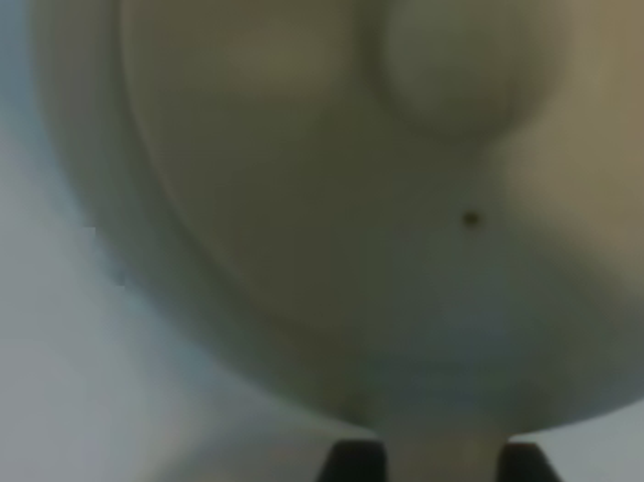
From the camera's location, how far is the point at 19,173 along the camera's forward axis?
256mm

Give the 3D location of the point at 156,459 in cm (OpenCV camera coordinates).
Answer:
(-3.8, 5.1, 26.8)

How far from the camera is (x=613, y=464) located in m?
0.234

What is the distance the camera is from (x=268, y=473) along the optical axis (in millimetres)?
258

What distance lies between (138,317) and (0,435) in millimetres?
52

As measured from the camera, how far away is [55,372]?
0.269m

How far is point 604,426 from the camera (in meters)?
0.232

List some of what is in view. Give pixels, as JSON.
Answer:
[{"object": "teapot", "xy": [536, 219]}]

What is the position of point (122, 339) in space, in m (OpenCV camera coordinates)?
(-0.046, 0.023, 0.261)

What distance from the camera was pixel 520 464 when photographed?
11.2cm

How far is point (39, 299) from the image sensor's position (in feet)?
0.868

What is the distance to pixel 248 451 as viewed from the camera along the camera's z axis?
0.258 metres
